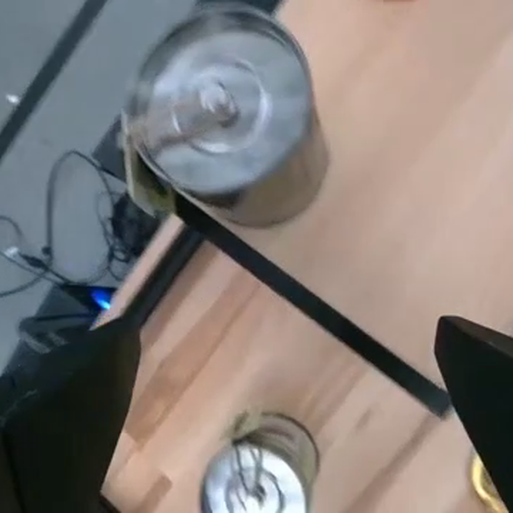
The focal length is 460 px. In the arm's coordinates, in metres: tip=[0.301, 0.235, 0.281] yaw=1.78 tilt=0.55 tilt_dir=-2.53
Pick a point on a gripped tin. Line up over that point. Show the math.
Gripped tin: at (223, 84)
Where the gripper would land: (330, 337)
Gap right in the picture ≈ -0.034 m
Gap up in the picture ≈ 0.099 m
Picture right, in the arm's axes = (cos(yaw), sin(yaw)) = (cos(1.78), sin(1.78)) = (-0.208, 0.978)
Picture up, in the arm's axes = (-sin(yaw), cos(yaw)) = (-0.978, -0.208)
Move = gap right × picture right + gap up × picture up = -0.034 × (-0.208, 0.978) + 0.099 × (-0.978, -0.208) = (-0.090, -0.054) m
Target = tip + move = (0.301, 0.235) + (-0.090, -0.054) = (0.211, 0.181) m
Length of the move = √((-0.090)² + (-0.054)²) = 0.105 m
Already lined up (within 0.02 m)? 0.105 ≥ 0.02, so no
